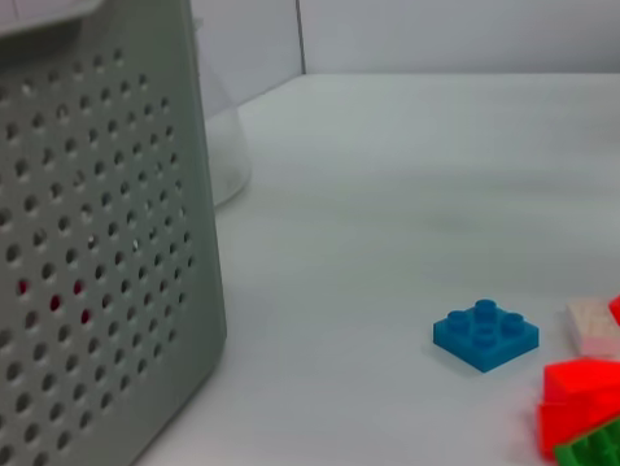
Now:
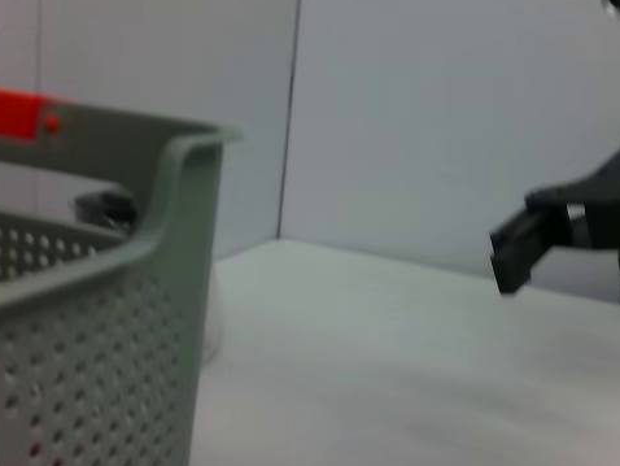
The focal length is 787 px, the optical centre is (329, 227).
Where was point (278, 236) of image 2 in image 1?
[303, 73]
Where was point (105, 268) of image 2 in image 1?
[42, 22]
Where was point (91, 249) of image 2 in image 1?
[70, 68]
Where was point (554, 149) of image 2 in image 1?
out of view
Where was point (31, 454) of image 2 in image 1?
[9, 257]
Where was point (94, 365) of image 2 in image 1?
[65, 153]
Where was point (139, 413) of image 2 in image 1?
[143, 215]
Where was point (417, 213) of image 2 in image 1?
[444, 16]
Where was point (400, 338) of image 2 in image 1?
[443, 142]
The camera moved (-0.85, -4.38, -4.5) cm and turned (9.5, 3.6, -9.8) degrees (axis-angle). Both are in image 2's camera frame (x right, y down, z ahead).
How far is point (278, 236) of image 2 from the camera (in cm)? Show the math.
In image 1: (303, 73)
Lens distortion: small
Corrected for the turn = (303, 73) rotated by (-9.5, -3.6, 9.8) degrees = (270, 198)
Shift in y = 198 - 236 = -38 px
Pixels from centre = 198 - 227 = -29 px
Depth = (focal length * move down - pixels from centre * move ahead) / shift = (787 * (-4.38) - (-29) * (-4.5)) / (-38) = (-3447.06 - 130.5) / (-38) = -3577.56 / (-38) = 94.1 cm
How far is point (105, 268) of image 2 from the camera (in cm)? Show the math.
In image 1: (42, 22)
Lens distortion: small
Corrected for the turn = (42, 22) rotated by (-9.5, -3.6, 9.8) degrees = (24, 104)
Shift in y = 104 - 268 = -164 px
Pixels from centre = 104 - 227 = -123 px
Depth = (focal length * move down - pixels from centre * move ahead) / shift = (787 * (-4.38) - (-123) * (-4.5)) / (-164) = (-3447.06 - 553.5) / (-164) = -4000.56 / (-164) = 24.4 cm
